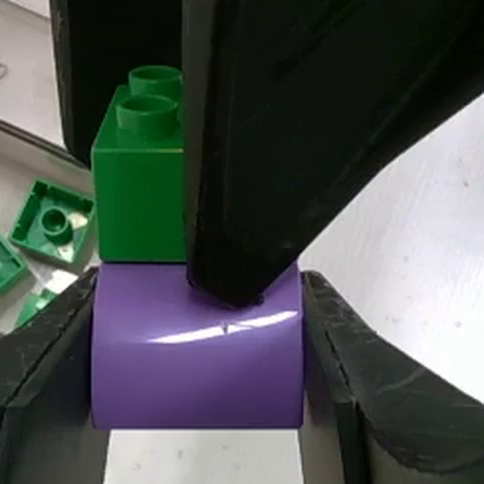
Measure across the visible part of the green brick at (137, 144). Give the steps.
Real size ≈ 3.3 cm
Edge pixels: (136, 70), (139, 260)
Size in the image = √((139 − 136)² + (260 − 70)²) = 190 px
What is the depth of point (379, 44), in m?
0.102
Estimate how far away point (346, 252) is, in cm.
38.7
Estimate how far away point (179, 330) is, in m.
0.116
